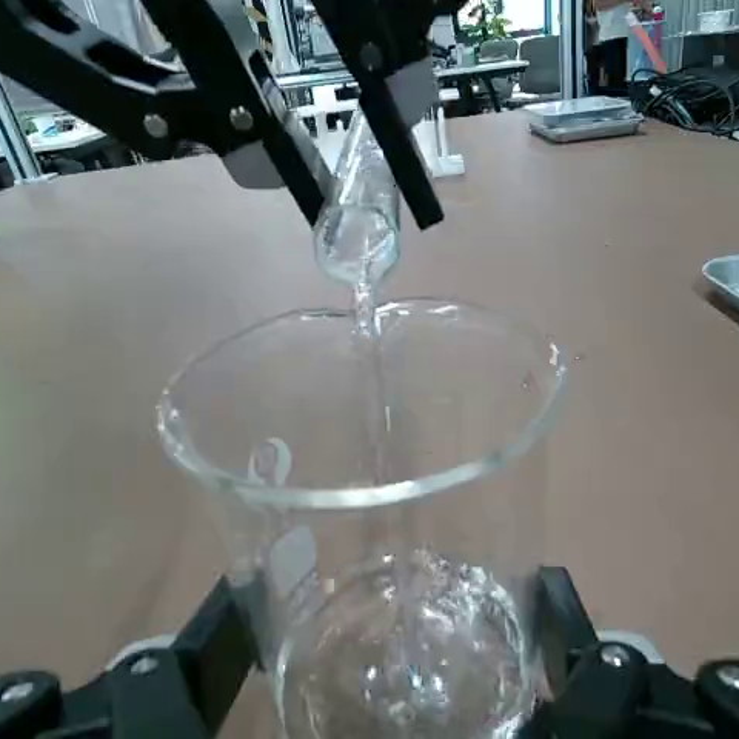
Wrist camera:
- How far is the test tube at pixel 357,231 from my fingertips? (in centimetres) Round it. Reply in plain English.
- Looks like 10 cm.
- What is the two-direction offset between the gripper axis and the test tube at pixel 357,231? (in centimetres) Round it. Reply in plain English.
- Move 1 cm to the left and 9 cm up.
